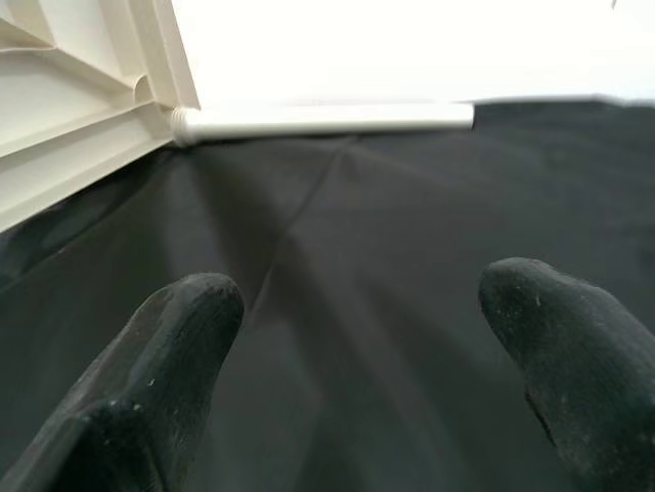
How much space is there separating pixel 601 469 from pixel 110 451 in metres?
0.073

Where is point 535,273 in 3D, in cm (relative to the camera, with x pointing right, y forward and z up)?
(4.3, 8.6, -0.7)

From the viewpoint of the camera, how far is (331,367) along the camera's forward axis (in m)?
0.204

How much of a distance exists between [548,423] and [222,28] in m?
0.566

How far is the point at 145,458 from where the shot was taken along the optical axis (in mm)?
61

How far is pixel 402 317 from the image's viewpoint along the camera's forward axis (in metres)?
0.221

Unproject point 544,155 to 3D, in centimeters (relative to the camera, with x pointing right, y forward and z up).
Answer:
(20.3, 38.6, 8.1)

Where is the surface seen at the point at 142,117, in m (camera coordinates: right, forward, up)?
(-0.221, 0.492, 0.148)

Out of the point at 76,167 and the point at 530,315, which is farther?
the point at 76,167

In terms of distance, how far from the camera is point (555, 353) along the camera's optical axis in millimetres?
75

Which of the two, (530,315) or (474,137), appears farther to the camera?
(474,137)

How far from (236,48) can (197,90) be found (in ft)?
0.276

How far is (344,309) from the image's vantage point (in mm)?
230

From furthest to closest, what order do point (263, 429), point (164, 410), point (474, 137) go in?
point (474, 137)
point (263, 429)
point (164, 410)

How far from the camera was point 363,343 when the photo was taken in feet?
0.696

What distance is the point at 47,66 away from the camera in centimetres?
37.1

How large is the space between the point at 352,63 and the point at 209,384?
510mm

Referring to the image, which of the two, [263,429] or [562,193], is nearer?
[263,429]

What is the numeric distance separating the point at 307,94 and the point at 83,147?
0.898 feet

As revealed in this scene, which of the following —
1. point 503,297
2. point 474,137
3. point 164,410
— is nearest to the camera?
point 164,410

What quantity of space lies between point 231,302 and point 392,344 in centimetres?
13.4

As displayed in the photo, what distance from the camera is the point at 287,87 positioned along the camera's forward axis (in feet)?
1.797

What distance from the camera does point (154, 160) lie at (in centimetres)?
50.8
